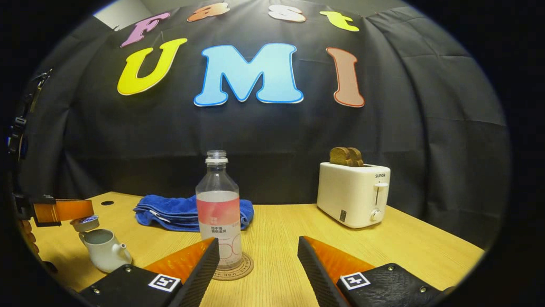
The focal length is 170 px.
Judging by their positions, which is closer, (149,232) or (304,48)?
(149,232)

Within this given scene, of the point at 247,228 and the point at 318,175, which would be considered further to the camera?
the point at 318,175

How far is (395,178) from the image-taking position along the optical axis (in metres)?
0.53

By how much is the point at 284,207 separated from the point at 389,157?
17.73 inches

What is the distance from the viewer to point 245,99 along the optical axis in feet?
1.59

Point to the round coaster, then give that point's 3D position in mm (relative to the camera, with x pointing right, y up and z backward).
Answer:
(242,270), at (-40, -192, -188)

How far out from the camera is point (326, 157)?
51.9 cm

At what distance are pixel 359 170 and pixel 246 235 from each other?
0.928 ft

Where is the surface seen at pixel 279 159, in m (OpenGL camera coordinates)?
(0.022, -0.018, -0.503)

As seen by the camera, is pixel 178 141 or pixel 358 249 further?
pixel 178 141

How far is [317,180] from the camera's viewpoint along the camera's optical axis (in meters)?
0.52

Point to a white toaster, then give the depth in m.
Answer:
(354,192), 0.319 m

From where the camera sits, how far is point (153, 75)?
453mm

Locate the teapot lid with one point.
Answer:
(85, 223)

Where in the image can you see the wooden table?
(288, 301)

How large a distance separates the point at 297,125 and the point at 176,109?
1.273 ft

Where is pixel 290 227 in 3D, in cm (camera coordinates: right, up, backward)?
(4.4, -19.0, -35.3)

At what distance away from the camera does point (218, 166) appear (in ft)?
0.65

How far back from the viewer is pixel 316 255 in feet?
0.33

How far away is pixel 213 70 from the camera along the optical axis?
47.5cm

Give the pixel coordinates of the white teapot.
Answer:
[103, 245]

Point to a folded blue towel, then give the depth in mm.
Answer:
[172, 214], 305 mm

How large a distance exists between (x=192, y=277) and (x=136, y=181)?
616 mm
